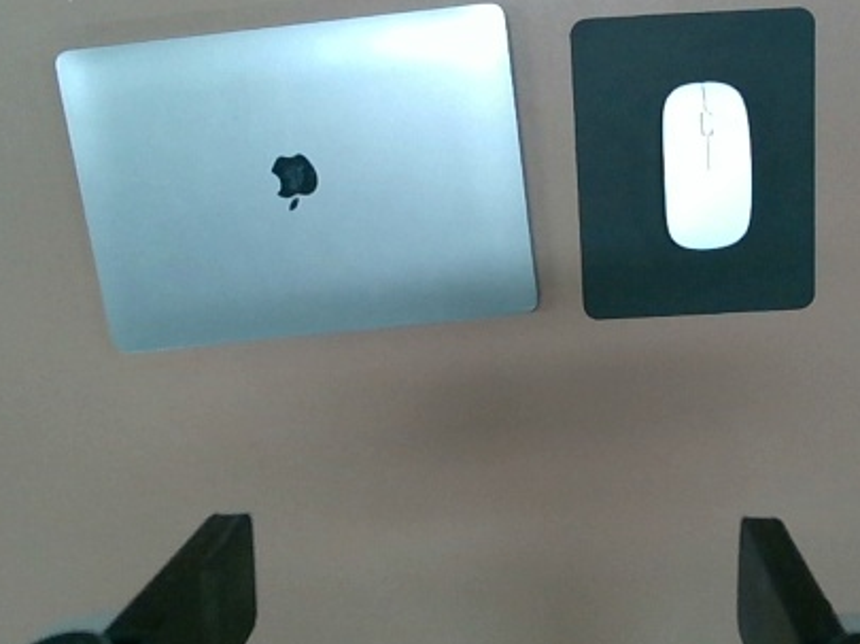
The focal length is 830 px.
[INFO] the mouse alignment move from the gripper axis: 11.5 cm to the right and 9.2 cm up.
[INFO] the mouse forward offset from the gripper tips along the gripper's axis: 40.5 cm.
